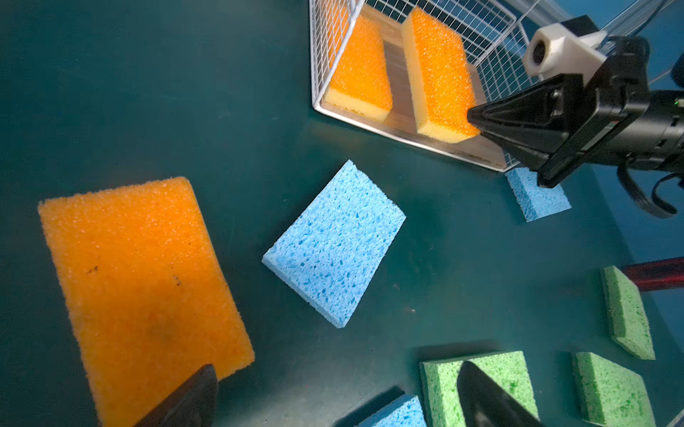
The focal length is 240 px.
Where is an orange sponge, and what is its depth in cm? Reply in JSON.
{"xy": [155, 316], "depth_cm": 12.8}
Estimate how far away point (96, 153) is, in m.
0.155
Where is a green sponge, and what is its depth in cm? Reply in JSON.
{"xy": [504, 367], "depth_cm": 22.0}
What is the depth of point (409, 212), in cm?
25.6
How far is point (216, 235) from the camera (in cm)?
17.0
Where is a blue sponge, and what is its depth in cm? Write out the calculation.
Pixel: (326, 255)
Opposite edges: (305, 210), (374, 272)
Size in the image = sqrt((374 - 305)^2 + (272 - 210)^2) = 93 px
Real size ≈ 7.3 cm
Distance from the camera = focal length * real size / size in the image = 240 * 7.3 / 93 = 18.8 cm
